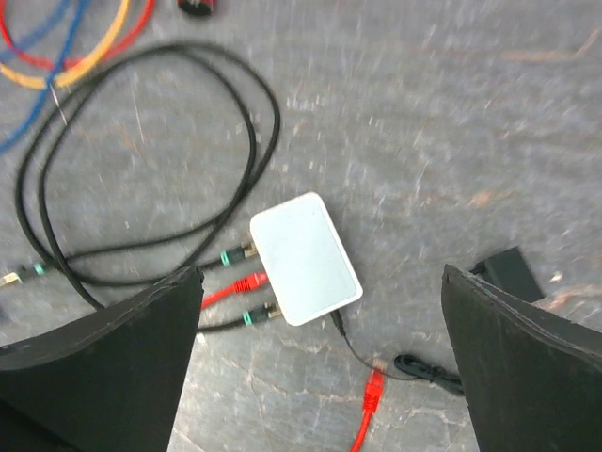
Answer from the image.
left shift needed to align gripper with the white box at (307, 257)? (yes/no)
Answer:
Yes
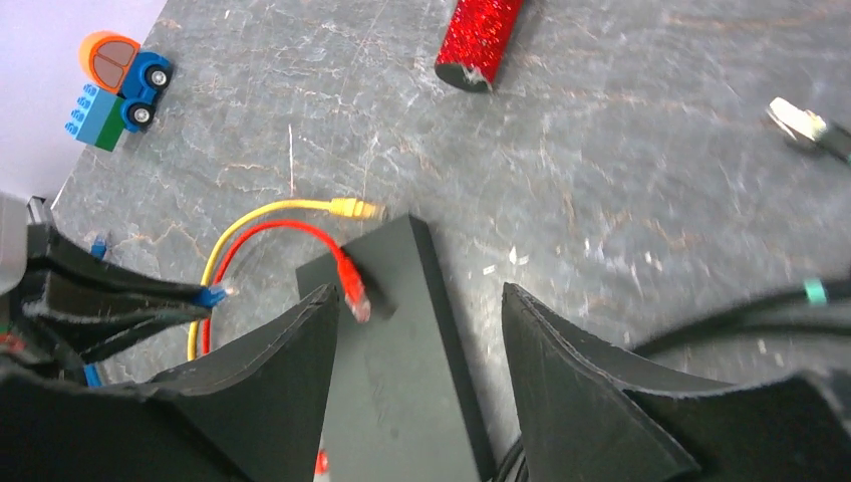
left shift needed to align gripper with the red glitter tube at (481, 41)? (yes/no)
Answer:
No
